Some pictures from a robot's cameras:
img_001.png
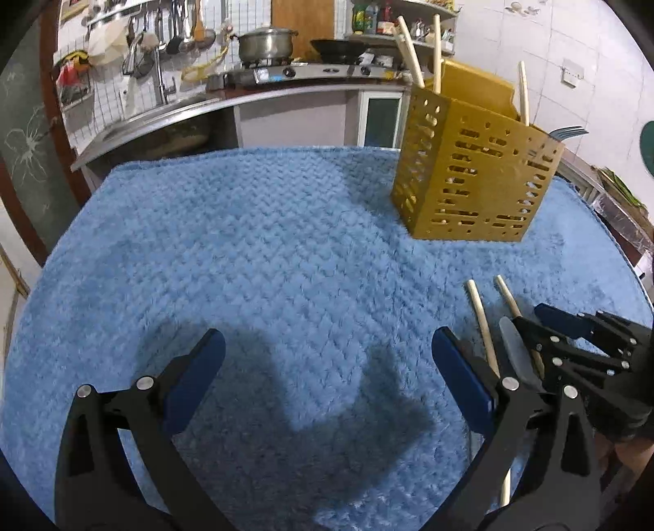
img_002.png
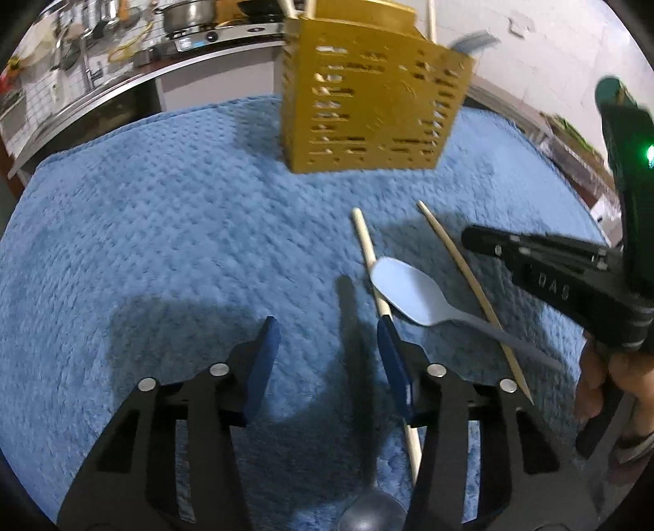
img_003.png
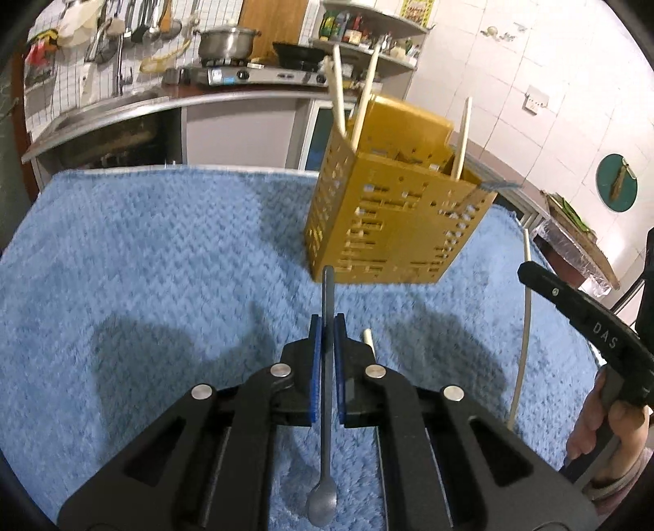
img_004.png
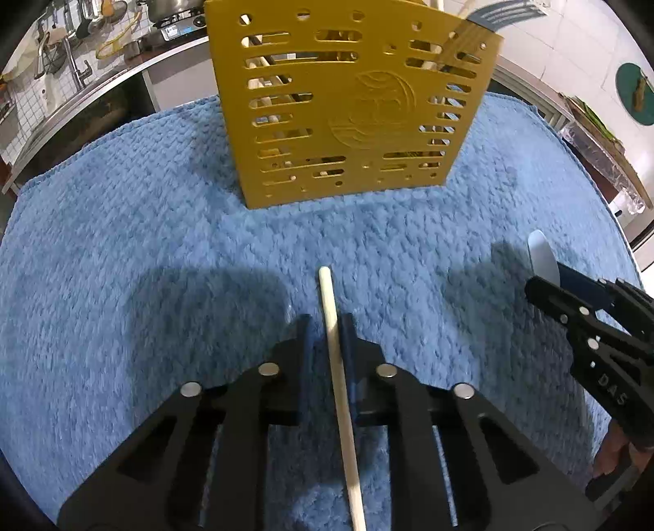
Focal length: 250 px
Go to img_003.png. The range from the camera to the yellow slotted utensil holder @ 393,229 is 0.202 m.
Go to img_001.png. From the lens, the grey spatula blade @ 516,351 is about 0.129 m away.
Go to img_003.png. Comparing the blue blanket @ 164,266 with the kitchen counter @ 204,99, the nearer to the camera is the blue blanket.
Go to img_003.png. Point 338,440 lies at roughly 0.142 m from the camera.
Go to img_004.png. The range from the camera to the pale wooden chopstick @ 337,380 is 0.108 m.
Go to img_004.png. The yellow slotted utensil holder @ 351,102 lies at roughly 0.106 m from the camera.
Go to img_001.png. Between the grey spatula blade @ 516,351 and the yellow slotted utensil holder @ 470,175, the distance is 0.138 m.
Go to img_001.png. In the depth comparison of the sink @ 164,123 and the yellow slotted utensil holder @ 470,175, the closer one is the yellow slotted utensil holder.
